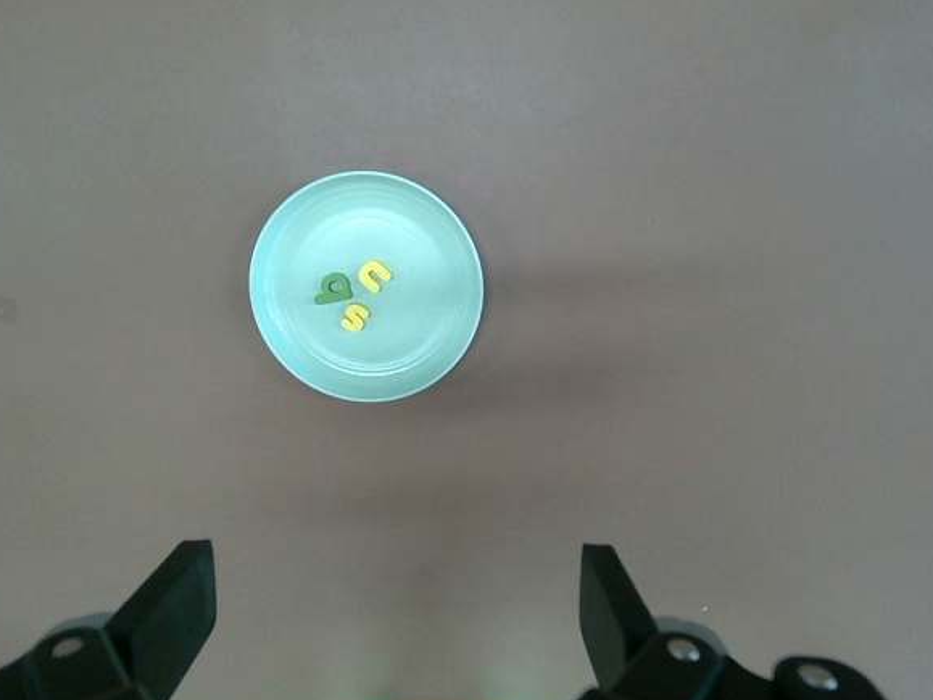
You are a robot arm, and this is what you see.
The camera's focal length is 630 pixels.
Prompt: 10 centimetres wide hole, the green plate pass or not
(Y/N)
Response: N

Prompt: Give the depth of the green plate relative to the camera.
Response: I'd estimate 53.4 centimetres.

